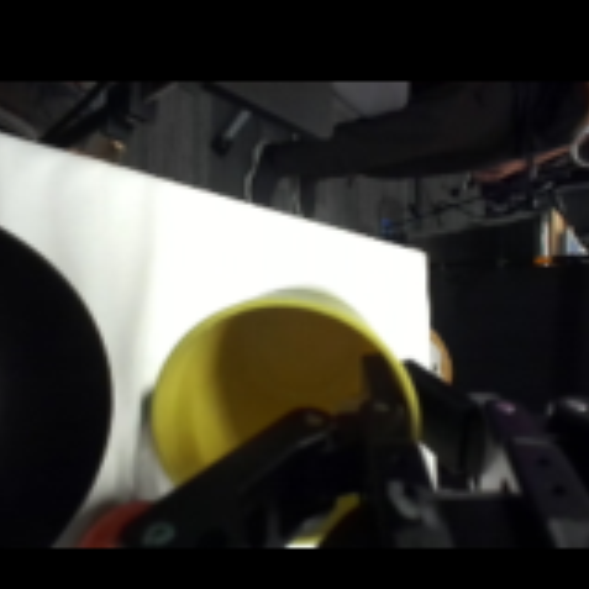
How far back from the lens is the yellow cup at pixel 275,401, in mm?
191 mm.

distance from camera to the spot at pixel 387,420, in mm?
105 mm.

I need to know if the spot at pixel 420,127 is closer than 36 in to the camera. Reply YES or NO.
NO.

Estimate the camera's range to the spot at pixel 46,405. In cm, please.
24 cm.

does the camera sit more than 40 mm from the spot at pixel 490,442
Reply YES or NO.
YES.

